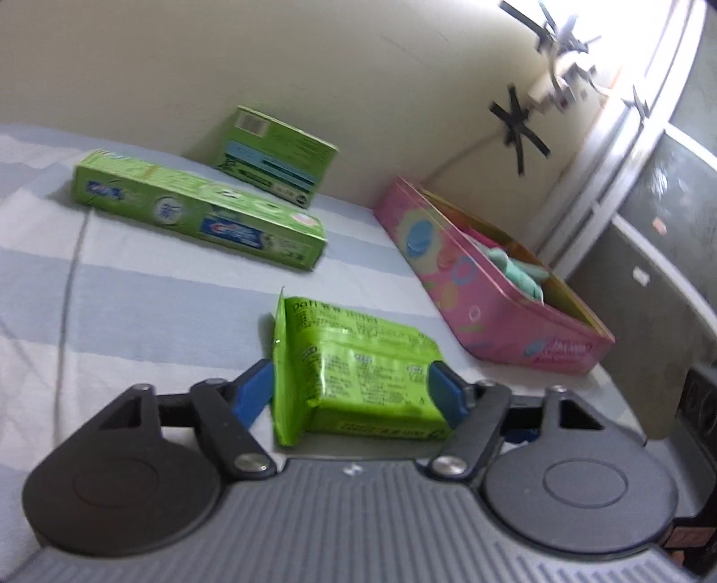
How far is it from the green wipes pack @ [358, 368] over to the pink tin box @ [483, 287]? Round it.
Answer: Straight line: 7 in.
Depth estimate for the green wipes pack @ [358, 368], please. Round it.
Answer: The depth is 6 in.
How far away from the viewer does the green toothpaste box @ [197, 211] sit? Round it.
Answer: 8 in from the camera.
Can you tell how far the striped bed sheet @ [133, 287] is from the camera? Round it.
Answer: The striped bed sheet @ [133, 287] sits about 6 in away.
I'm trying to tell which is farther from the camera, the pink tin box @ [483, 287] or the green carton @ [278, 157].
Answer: Farther: the green carton
